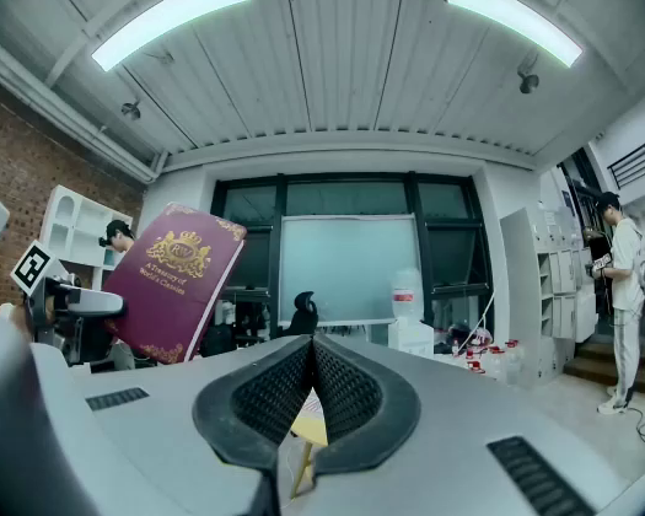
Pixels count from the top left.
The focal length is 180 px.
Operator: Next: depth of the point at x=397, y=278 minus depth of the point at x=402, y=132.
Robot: -0.27m
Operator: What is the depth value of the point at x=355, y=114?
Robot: 1.58m
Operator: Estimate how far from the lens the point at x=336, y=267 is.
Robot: 2.05m
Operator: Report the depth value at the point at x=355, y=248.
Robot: 2.06m
